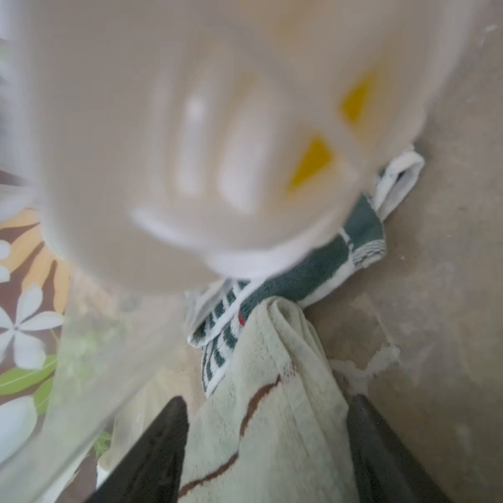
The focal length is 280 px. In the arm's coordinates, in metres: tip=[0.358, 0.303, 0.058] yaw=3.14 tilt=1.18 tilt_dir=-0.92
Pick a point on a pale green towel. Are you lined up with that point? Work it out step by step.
Pale green towel: at (270, 356)
Going straight down, the gripper lands at: (304, 408)
Gap right in the image ~ -0.017 m
Gap up in the image ~ 0.017 m
Image right, in the arm's axes = (cos(yaw), sin(yaw)) = (cos(3.14), sin(3.14)) = (-1.000, 0.002)
Image up, in the arm's axes = (-sin(yaw), cos(yaw)) = (-0.002, -1.000)
Move = gap right * image right + gap up * image up = -0.017 * (-1.000, 0.002) + 0.017 * (-0.002, -1.000) = (0.017, -0.017) m
Target = tip + move = (0.358, 0.303) + (0.017, -0.017) = (0.375, 0.286) m
Distance to move = sqrt(0.017**2 + (-0.017)**2) = 0.024 m
Lined up (within 0.02 m)? 0.024 >= 0.02, so no
